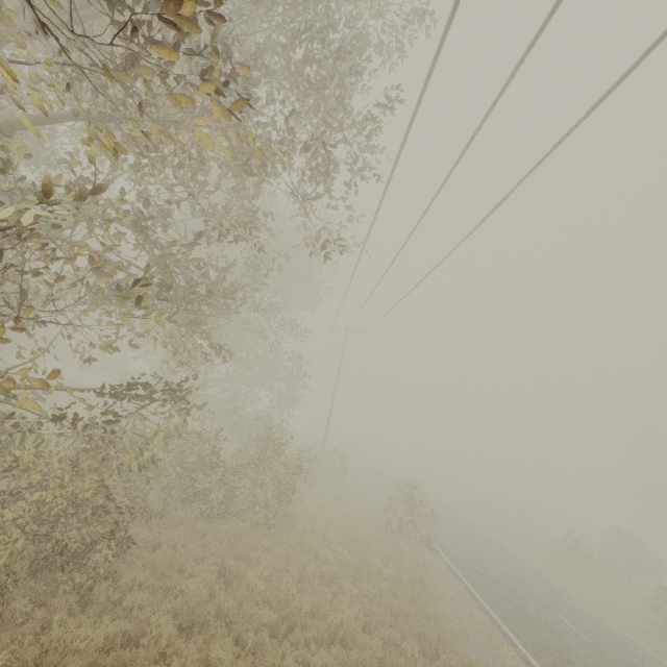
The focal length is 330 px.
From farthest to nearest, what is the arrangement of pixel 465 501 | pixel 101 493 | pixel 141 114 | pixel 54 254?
pixel 465 501 → pixel 101 493 → pixel 54 254 → pixel 141 114

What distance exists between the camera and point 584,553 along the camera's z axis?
2222 cm

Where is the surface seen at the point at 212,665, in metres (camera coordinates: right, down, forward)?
(-2.27, 6.21, 6.24)

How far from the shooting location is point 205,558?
9.86 metres

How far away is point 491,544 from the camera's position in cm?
2133

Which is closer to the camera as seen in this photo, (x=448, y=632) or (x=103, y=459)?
(x=103, y=459)

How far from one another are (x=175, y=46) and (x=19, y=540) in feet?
26.4

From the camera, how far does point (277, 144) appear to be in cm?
615

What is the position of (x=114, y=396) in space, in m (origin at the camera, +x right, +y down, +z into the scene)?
(-3.61, 1.04, 5.48)

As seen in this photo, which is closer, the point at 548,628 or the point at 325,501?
the point at 548,628

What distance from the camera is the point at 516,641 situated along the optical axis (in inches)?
418

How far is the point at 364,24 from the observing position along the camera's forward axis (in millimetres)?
6230

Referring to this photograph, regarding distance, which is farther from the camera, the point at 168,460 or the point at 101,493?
the point at 168,460

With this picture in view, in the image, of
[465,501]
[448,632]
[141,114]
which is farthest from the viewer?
[465,501]

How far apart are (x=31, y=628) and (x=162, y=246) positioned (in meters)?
7.28

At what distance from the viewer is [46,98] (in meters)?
1.67

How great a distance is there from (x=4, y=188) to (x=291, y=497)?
13.6m

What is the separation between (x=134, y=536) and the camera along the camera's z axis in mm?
9211

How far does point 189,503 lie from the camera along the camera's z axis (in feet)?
42.1

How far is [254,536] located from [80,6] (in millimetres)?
14683
